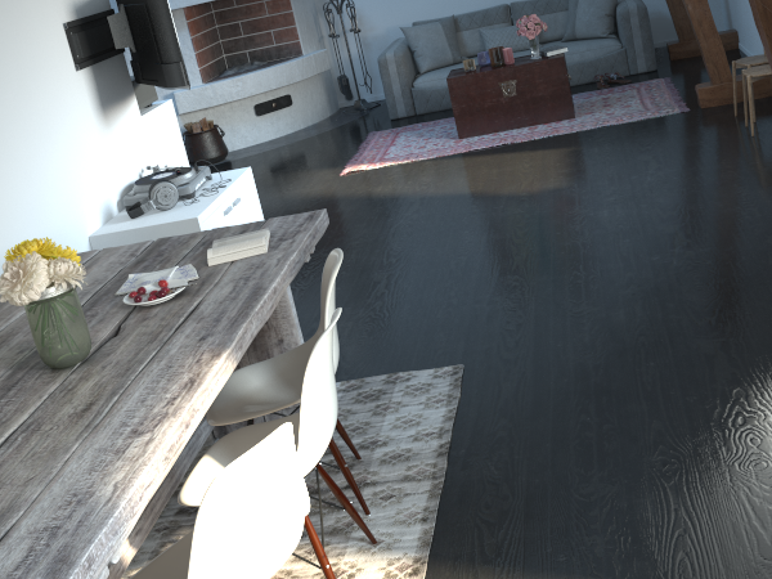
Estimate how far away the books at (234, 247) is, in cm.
398.1
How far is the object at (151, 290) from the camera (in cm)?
360.6
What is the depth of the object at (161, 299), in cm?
361.6
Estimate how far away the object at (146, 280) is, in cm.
382.1
